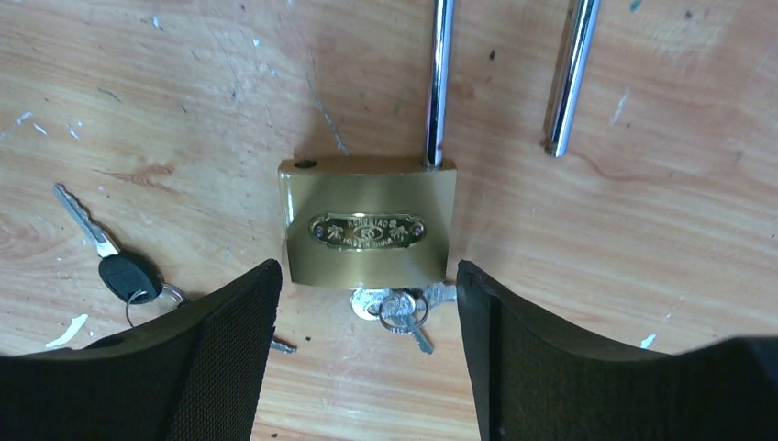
Report the distance the silver key @ 98,236 lies ahead of the fingertips along the gripper's heading. Answer in mm.

10

Should you shift left or right to be lined up with the silver key @ 98,236?

left

does the brass padlock @ 368,206 fall within 50 millimeters of gripper tips

yes

